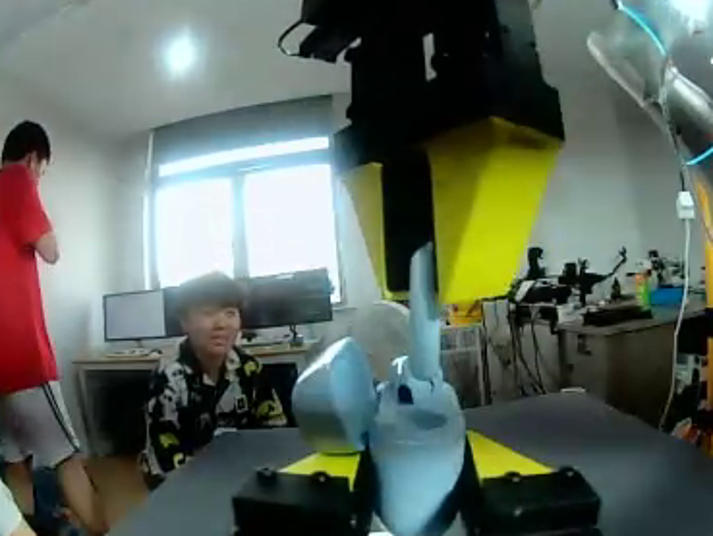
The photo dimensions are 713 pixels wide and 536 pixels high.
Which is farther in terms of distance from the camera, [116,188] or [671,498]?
[116,188]

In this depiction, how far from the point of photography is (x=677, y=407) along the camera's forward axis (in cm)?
125.2

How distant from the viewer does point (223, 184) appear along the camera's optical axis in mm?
2952

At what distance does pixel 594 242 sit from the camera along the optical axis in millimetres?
2555

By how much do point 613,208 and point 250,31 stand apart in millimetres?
2730

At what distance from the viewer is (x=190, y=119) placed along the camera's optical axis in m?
2.937

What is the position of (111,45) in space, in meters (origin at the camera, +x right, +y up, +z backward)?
(-1.483, 1.283, -1.799)

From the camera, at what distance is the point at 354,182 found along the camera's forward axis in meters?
0.112

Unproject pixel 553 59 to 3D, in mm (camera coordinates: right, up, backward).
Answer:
(1317, 1485, -2327)

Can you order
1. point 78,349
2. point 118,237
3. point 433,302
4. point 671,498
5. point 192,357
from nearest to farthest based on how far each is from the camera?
point 433,302 < point 671,498 < point 192,357 < point 78,349 < point 118,237

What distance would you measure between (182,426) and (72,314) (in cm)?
190.5

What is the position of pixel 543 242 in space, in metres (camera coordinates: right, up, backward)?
(1.292, 0.183, -2.608)

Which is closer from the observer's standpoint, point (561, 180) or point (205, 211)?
point (561, 180)

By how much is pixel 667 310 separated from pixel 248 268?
8.608 ft

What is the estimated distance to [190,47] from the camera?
2.039 m

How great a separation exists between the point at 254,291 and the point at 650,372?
2.168 m

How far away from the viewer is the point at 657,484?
0.277 metres

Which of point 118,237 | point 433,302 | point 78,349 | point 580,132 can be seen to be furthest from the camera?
point 118,237

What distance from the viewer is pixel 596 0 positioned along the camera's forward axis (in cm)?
166.4

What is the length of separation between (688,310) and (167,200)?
347.3 cm

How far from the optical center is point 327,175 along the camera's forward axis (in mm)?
2888

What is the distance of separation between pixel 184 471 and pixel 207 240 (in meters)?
2.617

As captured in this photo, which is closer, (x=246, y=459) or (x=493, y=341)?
(x=246, y=459)
